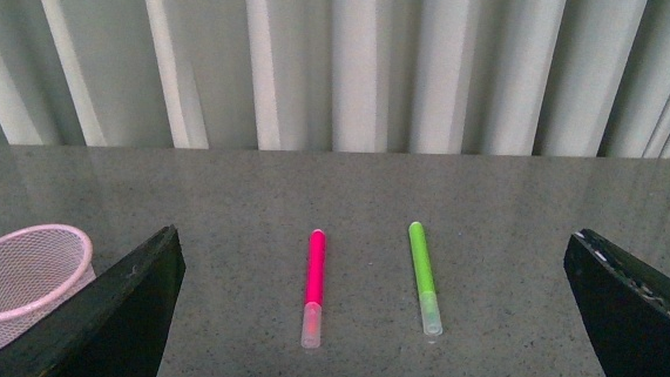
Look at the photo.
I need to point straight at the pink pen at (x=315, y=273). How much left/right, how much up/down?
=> Left 2.1 centimeters, then down 25.6 centimeters
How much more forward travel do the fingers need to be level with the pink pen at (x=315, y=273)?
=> 23.6 centimeters
